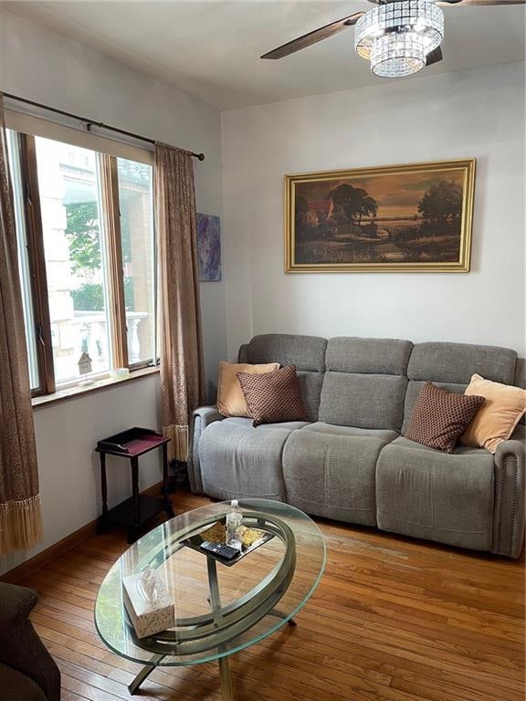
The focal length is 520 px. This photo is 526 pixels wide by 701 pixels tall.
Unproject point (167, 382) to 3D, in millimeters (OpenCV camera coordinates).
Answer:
(-638, 217, 3453)

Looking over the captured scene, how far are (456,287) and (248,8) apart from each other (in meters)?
2.13

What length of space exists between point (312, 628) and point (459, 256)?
97.8 inches

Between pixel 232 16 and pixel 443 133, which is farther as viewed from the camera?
pixel 443 133

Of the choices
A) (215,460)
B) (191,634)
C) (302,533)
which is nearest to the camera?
(191,634)

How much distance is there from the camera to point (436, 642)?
2.12 meters

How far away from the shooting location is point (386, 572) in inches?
103

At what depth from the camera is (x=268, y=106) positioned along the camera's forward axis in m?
3.96

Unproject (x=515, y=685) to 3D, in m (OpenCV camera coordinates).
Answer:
(0.93, 1.23, 1.91)

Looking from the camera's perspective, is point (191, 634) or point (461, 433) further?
point (461, 433)

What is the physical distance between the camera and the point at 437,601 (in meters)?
2.38

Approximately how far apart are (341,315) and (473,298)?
931mm

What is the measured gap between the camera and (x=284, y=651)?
208cm

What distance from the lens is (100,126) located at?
287cm

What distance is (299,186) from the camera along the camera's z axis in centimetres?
393

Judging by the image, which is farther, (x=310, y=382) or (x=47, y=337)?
(x=310, y=382)

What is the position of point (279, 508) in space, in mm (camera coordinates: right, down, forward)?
(79, 745, 2428)

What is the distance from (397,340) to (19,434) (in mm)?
2388

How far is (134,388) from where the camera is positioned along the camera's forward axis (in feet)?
10.9

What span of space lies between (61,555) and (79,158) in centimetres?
222

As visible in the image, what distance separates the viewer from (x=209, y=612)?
1.75 metres

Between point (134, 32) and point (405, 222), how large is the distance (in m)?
2.06

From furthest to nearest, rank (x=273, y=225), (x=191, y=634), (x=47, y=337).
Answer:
(x=273, y=225) → (x=47, y=337) → (x=191, y=634)
